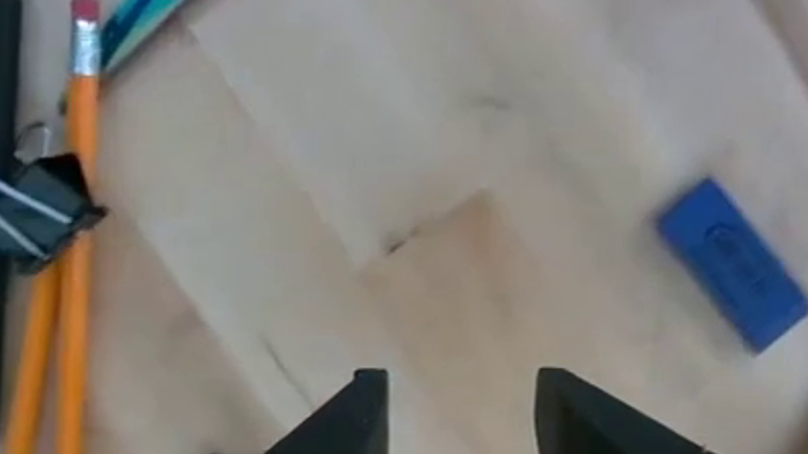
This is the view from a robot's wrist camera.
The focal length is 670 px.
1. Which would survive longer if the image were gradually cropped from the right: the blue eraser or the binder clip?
the binder clip
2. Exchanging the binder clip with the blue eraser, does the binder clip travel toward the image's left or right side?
right
